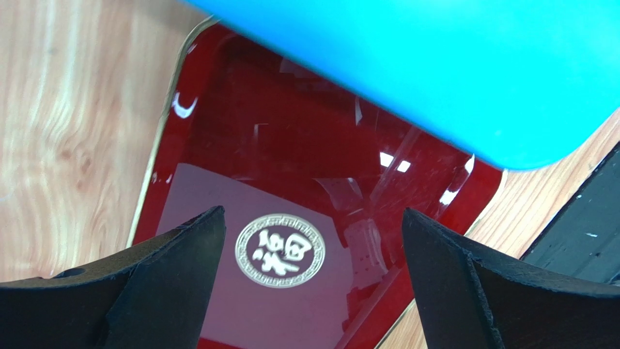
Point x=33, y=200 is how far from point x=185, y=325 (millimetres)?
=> 145 millimetres
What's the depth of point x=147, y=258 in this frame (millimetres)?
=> 84 millimetres
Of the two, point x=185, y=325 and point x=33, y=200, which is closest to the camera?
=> point x=185, y=325
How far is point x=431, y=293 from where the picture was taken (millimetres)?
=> 111 millimetres
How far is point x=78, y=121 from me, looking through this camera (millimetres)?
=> 161 millimetres
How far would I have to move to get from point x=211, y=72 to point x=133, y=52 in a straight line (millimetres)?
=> 39 millimetres
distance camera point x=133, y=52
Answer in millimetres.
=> 148 millimetres
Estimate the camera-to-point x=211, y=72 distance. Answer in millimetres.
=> 149 millimetres
